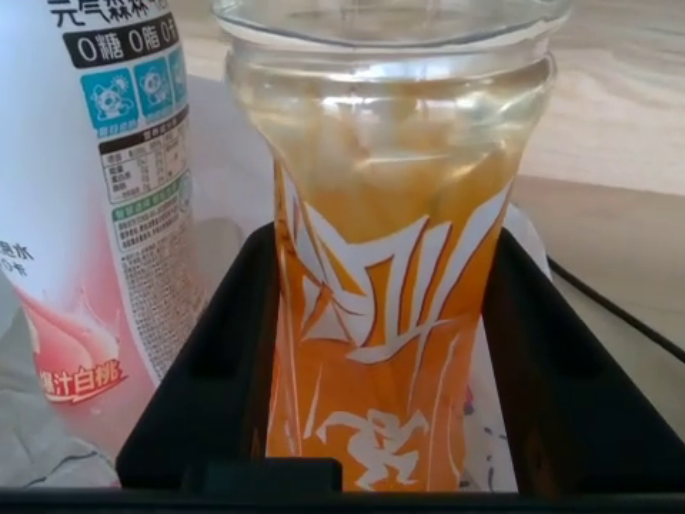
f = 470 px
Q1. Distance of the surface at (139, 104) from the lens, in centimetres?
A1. 11.2 centimetres

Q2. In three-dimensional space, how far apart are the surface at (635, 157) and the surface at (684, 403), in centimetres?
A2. 21.8 centimetres

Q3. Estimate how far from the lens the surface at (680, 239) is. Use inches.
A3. 12.5 inches

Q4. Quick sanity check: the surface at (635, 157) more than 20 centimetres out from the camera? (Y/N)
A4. Y

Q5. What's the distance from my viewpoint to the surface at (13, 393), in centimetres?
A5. 17.9 centimetres

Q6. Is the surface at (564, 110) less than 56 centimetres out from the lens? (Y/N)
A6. Y

